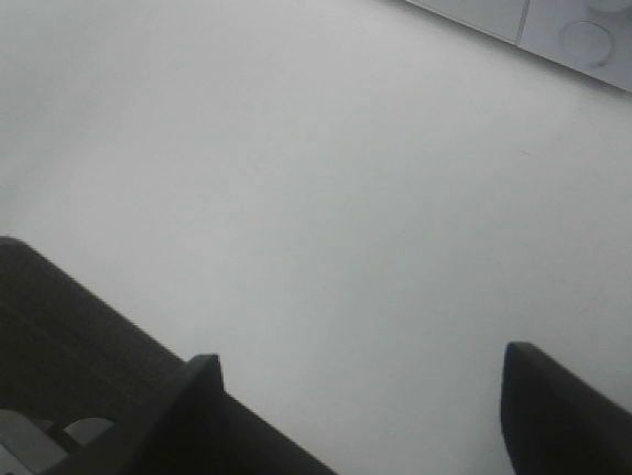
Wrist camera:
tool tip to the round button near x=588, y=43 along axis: 280 mm
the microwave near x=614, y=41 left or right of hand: Right
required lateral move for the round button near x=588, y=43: Right
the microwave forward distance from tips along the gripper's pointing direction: 265 mm
